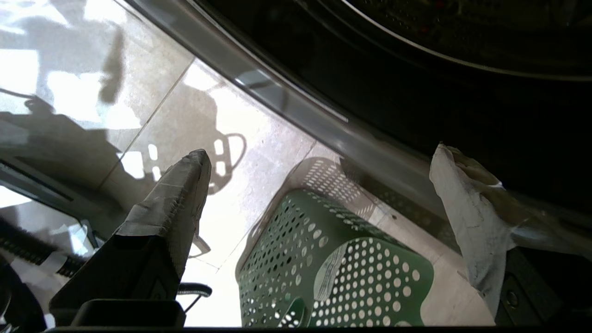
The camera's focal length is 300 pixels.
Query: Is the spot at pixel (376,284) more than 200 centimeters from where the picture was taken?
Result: no
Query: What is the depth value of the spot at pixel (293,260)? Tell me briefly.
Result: About 56.5 centimeters.
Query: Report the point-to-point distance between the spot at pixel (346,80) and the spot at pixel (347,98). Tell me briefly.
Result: Roughly 2.0 centimeters.
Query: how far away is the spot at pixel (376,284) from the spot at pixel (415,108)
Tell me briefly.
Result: Straight line: 52.1 centimeters.
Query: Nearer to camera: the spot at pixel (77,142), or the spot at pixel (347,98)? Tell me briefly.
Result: That's the spot at pixel (347,98).
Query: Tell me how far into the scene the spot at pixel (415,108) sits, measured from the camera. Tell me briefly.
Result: Roughly 30.5 centimeters.
